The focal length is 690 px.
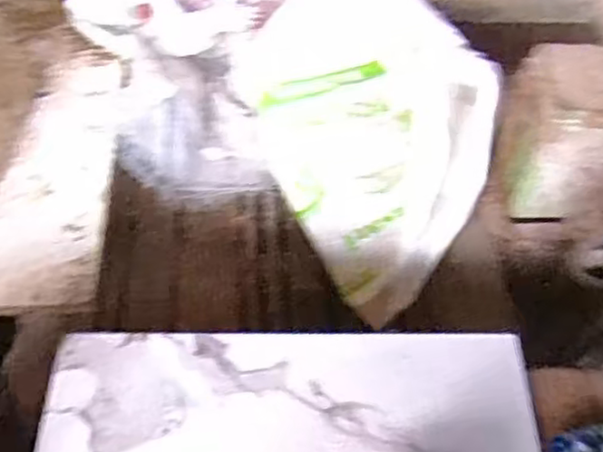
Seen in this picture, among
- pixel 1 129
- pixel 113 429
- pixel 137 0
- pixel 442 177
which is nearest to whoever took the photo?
pixel 113 429

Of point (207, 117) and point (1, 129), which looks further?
point (207, 117)

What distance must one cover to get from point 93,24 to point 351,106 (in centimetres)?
50.6

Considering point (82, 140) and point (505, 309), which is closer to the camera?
point (505, 309)

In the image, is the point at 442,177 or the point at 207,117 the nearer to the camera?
the point at 442,177

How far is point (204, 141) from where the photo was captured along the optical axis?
1.478 metres

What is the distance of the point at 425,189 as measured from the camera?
1070mm

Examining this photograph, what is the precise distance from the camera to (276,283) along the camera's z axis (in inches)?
50.49

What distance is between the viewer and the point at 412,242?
3.508 ft

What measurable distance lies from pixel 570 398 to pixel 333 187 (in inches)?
24.34

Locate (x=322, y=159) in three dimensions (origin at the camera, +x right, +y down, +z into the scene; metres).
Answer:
(0.039, -0.120, 1.266)

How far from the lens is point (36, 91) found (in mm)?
1302

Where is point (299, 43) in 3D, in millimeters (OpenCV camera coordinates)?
(-3, -379, 1447)

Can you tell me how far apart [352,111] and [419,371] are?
0.684m

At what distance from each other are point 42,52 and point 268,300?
26.49 inches

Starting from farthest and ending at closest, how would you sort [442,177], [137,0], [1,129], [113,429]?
[137,0] > [1,129] > [442,177] > [113,429]

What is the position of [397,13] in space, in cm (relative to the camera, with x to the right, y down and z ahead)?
(20.0, -44.0, 143.8)

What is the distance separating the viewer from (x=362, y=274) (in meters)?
1.106

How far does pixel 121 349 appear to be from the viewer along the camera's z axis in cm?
74.5

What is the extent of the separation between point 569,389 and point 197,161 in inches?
35.12

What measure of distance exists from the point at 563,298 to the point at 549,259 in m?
0.072

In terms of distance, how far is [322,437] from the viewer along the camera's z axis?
0.687 m

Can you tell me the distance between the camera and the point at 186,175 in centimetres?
138.0
